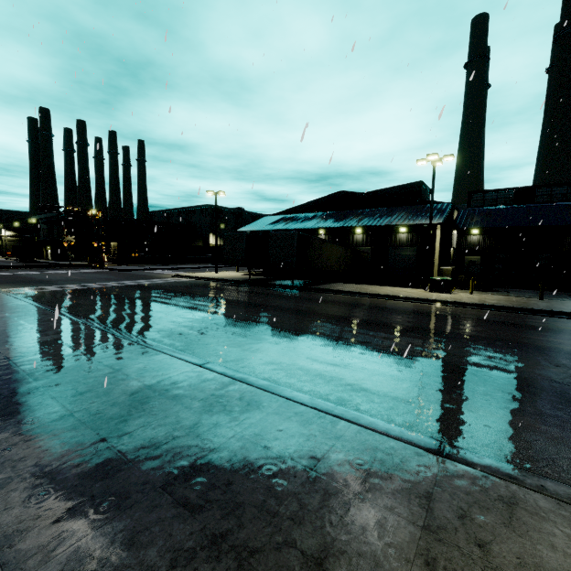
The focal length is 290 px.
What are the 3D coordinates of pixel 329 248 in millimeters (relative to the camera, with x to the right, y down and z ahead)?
(3979, -3310, 26128)

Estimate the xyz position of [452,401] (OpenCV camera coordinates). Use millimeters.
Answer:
(3385, 2344, 5940)

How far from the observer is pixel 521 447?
14.8 feet

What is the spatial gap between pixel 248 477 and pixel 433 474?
2.24 m

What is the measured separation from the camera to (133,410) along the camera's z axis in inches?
193

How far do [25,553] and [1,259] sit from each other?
101766mm

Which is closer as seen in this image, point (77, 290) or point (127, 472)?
point (127, 472)

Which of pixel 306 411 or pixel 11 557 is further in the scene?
pixel 306 411

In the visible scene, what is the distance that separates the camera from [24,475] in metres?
3.46

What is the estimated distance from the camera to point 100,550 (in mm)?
2616

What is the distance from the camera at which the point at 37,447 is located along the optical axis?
3937mm

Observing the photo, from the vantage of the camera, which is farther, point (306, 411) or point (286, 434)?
point (306, 411)

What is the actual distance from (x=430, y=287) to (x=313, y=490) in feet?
69.2

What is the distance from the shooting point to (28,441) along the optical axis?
13.3ft

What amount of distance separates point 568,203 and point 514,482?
36.9 metres

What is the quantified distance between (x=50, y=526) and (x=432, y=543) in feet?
11.8

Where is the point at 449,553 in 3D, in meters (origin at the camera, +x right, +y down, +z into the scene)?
(1.47, 2.40, 2.64)

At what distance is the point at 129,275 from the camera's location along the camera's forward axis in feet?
111

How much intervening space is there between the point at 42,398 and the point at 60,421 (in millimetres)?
1090

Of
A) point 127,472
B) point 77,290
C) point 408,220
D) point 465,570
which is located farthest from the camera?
point 408,220

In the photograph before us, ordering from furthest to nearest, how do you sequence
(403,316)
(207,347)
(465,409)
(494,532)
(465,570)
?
(403,316) → (207,347) → (465,409) → (494,532) → (465,570)

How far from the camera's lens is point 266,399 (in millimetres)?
5341

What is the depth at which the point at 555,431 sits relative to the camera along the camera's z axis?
16.3 feet
